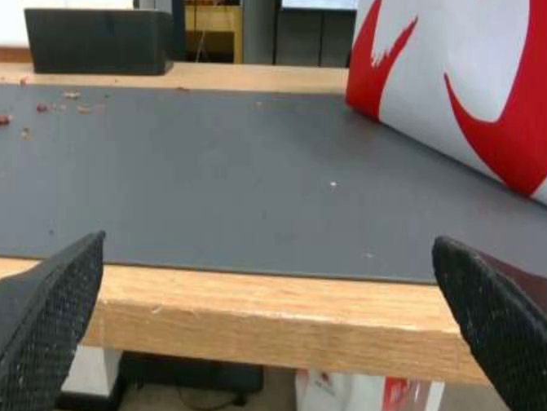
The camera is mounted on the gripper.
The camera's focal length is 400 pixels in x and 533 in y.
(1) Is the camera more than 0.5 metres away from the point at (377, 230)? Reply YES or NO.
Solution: NO
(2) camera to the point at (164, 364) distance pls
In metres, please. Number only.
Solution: 1.185
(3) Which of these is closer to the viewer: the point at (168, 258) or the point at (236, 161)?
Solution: point at (168, 258)
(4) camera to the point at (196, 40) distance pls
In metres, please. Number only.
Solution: 2.301
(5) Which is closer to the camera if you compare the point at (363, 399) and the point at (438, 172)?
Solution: point at (438, 172)
